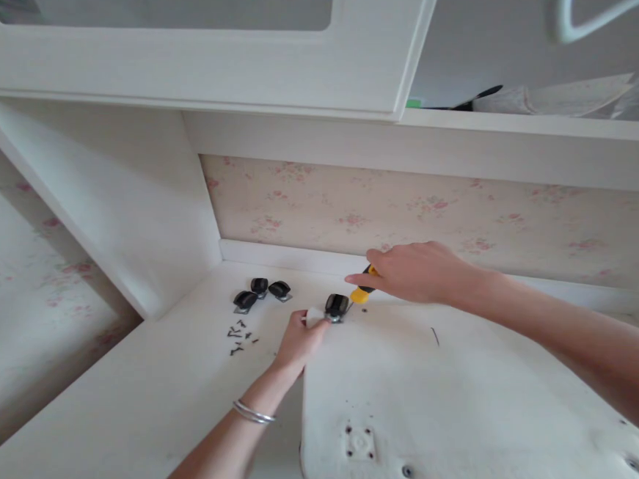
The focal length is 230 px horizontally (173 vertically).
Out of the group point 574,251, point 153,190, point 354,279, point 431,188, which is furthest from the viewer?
point 574,251

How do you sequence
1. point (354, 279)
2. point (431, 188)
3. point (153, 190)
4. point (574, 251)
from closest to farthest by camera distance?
point (354, 279), point (153, 190), point (431, 188), point (574, 251)

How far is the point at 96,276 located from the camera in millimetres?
468

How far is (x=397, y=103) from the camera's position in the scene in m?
0.16

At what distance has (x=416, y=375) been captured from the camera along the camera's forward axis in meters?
0.34

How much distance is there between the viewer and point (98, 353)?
503 mm

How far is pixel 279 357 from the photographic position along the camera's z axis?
1.110ft

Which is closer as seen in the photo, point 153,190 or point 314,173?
point 153,190

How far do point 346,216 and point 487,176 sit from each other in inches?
12.62

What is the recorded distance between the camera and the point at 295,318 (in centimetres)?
41.8

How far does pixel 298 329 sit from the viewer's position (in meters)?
0.38

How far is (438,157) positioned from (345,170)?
19.1cm

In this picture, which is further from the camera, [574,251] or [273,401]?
[574,251]

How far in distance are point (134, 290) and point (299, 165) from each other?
18.82 inches

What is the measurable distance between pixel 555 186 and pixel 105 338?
3.543 ft

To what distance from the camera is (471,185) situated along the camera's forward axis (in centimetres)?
48.8

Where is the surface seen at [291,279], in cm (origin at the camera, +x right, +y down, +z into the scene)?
(-7.9, 15.1, 65.1)

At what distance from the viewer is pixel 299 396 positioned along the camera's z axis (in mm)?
308

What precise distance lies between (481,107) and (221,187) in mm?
554

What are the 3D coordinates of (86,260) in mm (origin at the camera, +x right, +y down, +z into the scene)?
(-449, 55, 442)

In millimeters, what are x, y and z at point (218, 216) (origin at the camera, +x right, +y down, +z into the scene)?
(-296, -90, 672)

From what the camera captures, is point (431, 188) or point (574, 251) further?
point (574, 251)

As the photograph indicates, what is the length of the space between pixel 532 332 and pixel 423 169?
1.409 feet
